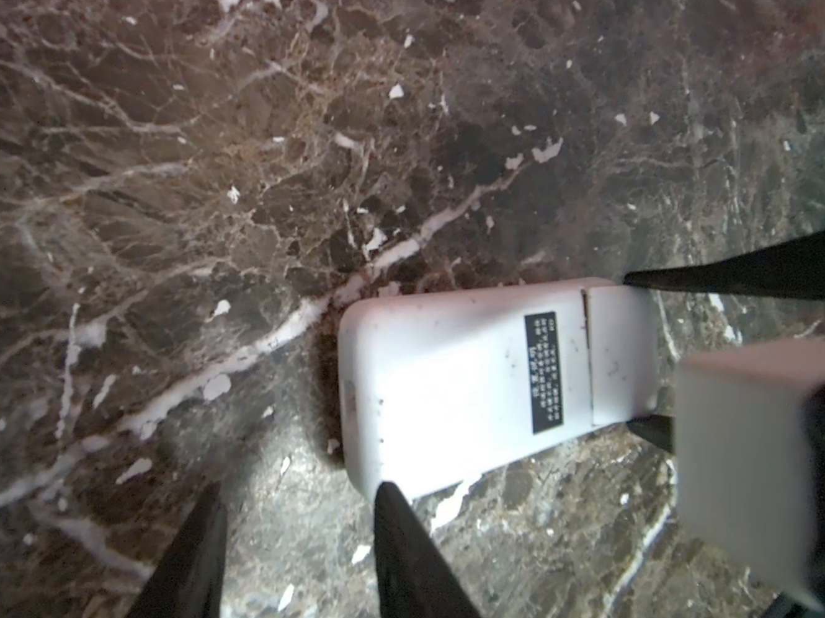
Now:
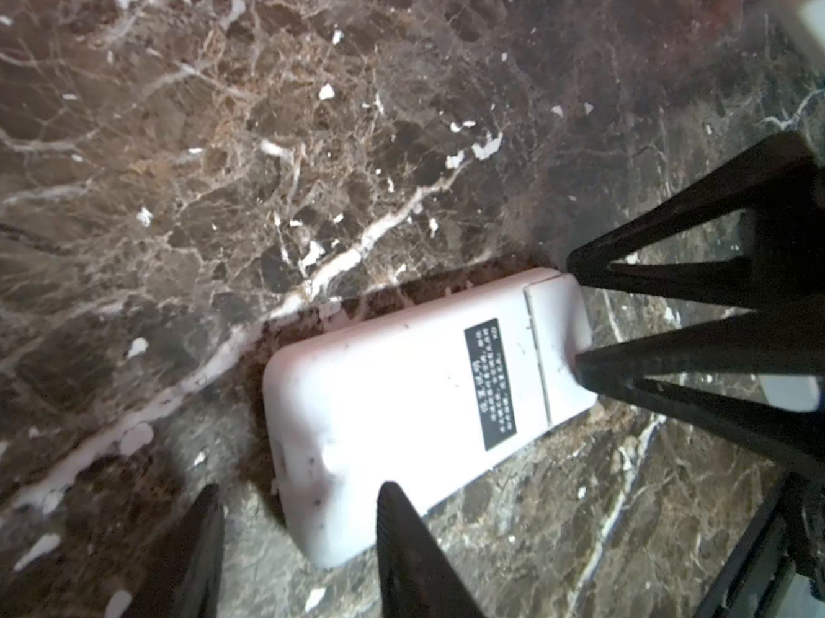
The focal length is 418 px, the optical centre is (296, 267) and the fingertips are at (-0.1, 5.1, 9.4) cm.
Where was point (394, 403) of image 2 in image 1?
[448, 379]
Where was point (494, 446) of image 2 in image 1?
[541, 431]
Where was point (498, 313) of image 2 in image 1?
[556, 307]
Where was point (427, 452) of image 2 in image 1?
[471, 430]
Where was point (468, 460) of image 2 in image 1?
[513, 440]
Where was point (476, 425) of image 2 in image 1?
[525, 408]
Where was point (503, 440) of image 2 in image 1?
[550, 428]
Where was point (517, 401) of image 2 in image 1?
[566, 394]
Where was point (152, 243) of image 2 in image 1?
[239, 218]
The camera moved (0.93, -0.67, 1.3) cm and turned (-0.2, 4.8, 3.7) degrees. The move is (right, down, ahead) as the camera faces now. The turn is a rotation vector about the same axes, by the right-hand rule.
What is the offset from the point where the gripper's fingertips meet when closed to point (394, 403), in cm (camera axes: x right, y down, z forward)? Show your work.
In image 1: (448, 379)
Lens distortion: small
With the camera's turn undone = (448, 379) rotated by (0.2, -4.8, -3.7) degrees = (416, 366)
Disparity in y = 366 - 403 = -37 px
Pixels from centre = 366 - 267 = 99 px
Depth = (focal length * move down - pixels from centre * move ahead) / disparity = (418 * (-0.67) - 99 * 1.3) / (-37) = (-280.06 - 128.7) / (-37) = -408.76 / (-37) = 11.0 cm
Right of the camera ≈ 2.6 cm
Down from the camera ≈ 3.4 cm
Offset = (right, down, depth) - fingertips = (2.6, 3.4, 11.0) - (-0.1, 5.1, 9.4) = (2.7, -1.7, 1.6) cm
Would closing now pinch that exact spot? no
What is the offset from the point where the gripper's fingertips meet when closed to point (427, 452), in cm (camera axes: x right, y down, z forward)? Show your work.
In image 1: (471, 430)
Lens distortion: small
With the camera's turn undone = (471, 430) rotated by (0.2, -4.8, -3.7) degrees = (441, 413)
Disparity in y = 413 - 452 = -39 px
Pixels from centre = 413 - 267 = 146 px
Depth = (focal length * move down - pixels from centre * move ahead) / disparity = (418 * (-0.67) - 146 * 1.3) / (-39) = (-280.06 - 189.8) / (-39) = -469.86 / (-39) = 12.0 cm
Right of the camera ≈ 3.8 cm
Down from the camera ≈ 5.0 cm
Offset = (right, down, depth) - fingertips = (3.8, 5.0, 12.0) - (-0.1, 5.1, 9.4) = (3.9, -0.1, 2.6) cm
Would closing now pinch that exact spot? no
